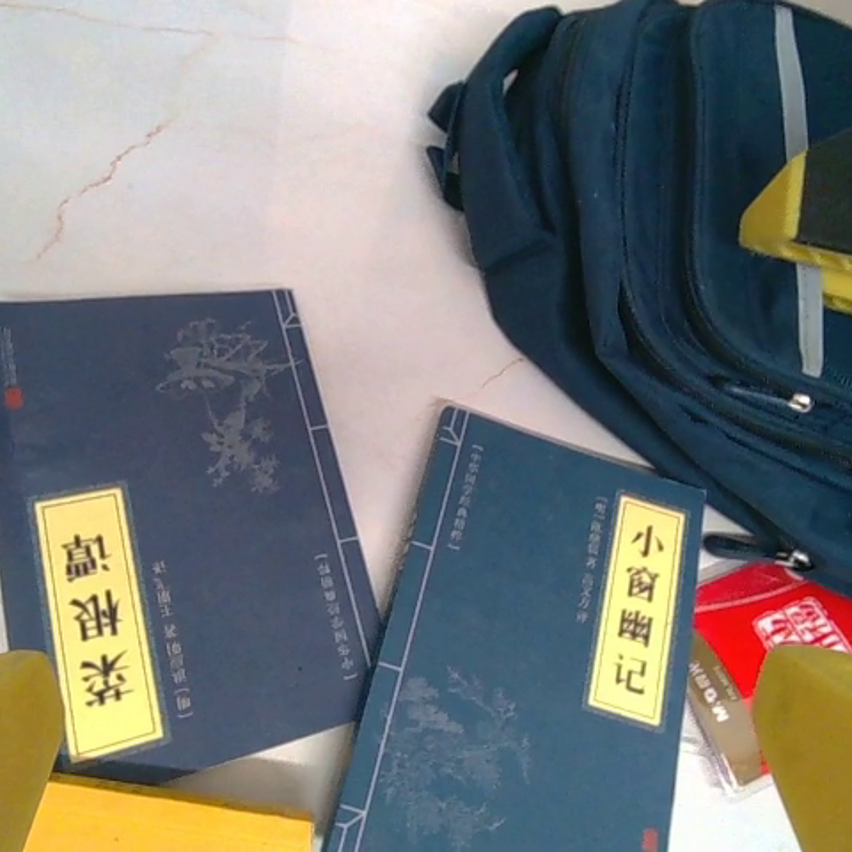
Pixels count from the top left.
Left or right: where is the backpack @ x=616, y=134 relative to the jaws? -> The backpack @ x=616, y=134? right.
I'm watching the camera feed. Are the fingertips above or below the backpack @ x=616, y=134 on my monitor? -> In the shot, the fingertips are below the backpack @ x=616, y=134.
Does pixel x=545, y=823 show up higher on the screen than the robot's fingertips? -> No.
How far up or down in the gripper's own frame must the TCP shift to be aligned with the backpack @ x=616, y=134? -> Move the gripper 48 millimetres up.
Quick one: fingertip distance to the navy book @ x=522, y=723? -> Distance is 200 millimetres.
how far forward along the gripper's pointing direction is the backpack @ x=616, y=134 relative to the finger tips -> Still 274 millimetres.
